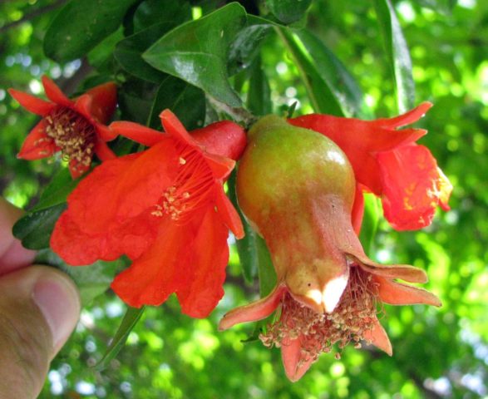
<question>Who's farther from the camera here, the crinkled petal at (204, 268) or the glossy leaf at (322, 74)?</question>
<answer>The glossy leaf.</answer>
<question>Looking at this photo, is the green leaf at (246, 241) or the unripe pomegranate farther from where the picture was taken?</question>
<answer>The green leaf.</answer>
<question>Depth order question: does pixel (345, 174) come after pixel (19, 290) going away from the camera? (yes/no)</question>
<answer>No.</answer>
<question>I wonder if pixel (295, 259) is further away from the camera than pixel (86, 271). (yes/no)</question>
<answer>No.</answer>
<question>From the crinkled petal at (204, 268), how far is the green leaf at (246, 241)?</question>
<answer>3.8 centimeters.</answer>
